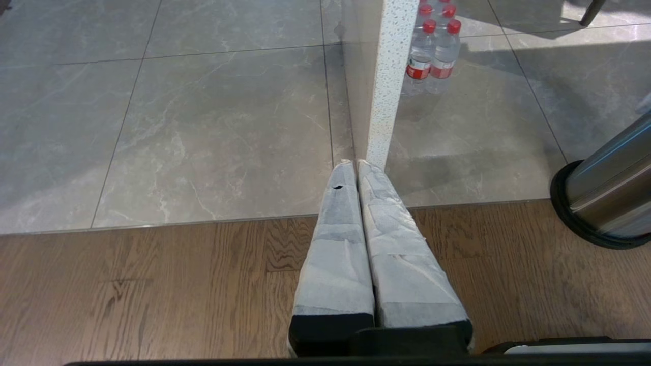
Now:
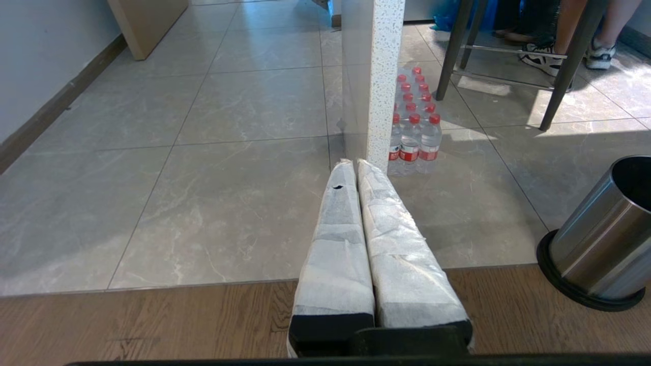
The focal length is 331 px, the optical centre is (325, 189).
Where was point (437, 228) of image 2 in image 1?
[445, 159]
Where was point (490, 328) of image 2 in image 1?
[492, 267]
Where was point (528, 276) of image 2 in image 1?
[538, 213]
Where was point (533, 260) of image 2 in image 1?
[545, 195]
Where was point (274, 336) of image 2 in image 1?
[270, 276]
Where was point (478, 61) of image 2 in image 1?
out of view
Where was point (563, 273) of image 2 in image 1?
[576, 209]
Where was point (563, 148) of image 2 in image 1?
[597, 61]
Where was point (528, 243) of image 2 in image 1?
[542, 176]
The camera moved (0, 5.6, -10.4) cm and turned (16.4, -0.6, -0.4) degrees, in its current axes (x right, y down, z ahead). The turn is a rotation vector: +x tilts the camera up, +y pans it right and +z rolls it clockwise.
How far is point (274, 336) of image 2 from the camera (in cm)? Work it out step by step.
In image 1: (270, 276)
Lens distortion: small
Corrected for the turn = (270, 276) rotated by (-16.4, 0.6, 0.4) degrees = (266, 388)
Parallax in y = 388 - 336 = 52 px
Pixels from centre = 388 - 189 = 199 px
Depth = (focal length * move down - pixels from centre * move ahead) / parallax = (331 * 5.6 - 199 * (-10.4)) / 52 = (1853.6 - (-2069.6)) / 52 = 3923.2 / 52 = 75.4 cm
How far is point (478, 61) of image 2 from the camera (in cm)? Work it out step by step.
In image 1: out of view, so can't triangulate
Depth by eye: about 170.1 cm
